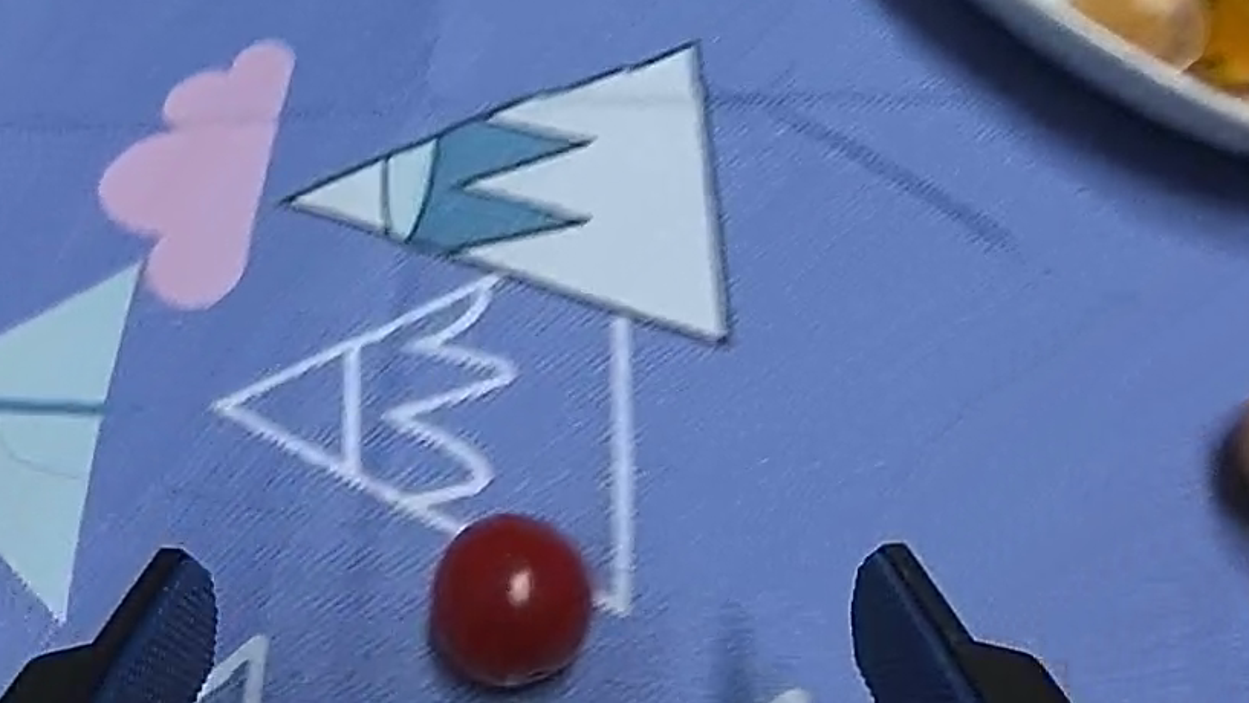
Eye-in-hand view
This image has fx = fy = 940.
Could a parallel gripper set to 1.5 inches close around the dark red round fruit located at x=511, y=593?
Yes
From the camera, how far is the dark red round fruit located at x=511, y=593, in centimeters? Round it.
15 centimeters
